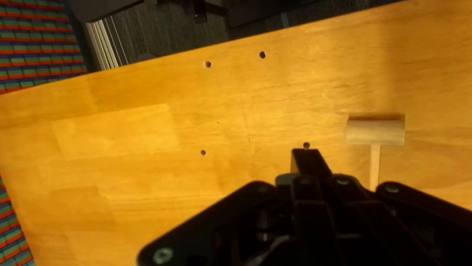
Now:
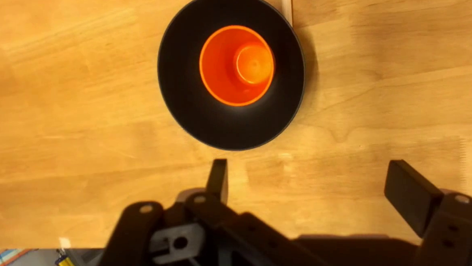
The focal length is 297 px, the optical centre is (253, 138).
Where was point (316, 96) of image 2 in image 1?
out of view
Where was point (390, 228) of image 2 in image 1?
out of view
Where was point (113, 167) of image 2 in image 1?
out of view
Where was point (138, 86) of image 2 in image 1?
hidden
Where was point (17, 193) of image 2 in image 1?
out of view
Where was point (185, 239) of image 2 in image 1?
on the gripper
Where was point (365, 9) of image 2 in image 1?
hidden
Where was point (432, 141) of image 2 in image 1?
out of view
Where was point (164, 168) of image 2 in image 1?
out of view
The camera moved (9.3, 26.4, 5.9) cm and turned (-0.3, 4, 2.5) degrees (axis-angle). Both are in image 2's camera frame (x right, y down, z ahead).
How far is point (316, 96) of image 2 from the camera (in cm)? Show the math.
Same point in image 1: out of view, so can't triangulate
Estimated depth ≈ 36.9 cm
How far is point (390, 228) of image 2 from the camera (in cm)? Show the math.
Same point in image 1: out of view, so can't triangulate
Estimated depth ≈ 39.3 cm
